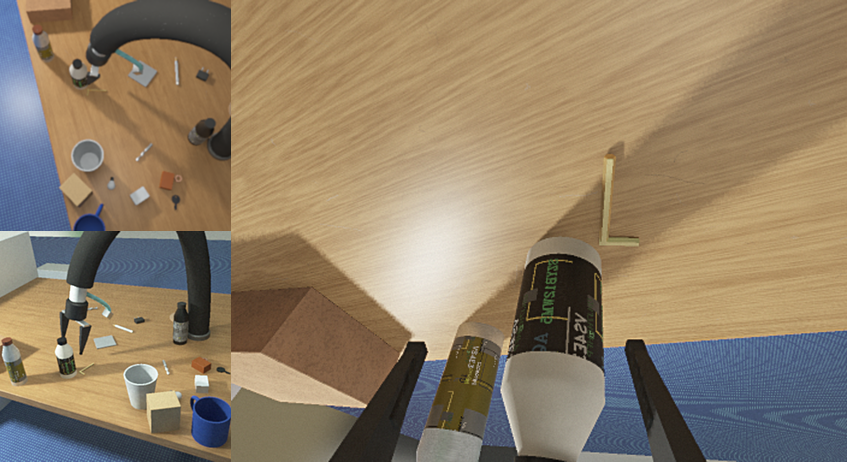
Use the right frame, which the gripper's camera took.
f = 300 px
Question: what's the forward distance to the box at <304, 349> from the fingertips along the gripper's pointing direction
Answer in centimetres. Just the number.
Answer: 8.9

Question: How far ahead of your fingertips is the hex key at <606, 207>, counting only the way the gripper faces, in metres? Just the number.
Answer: 0.063

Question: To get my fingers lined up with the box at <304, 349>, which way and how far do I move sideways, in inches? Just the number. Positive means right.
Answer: -8.5

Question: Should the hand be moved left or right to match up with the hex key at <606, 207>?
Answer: right

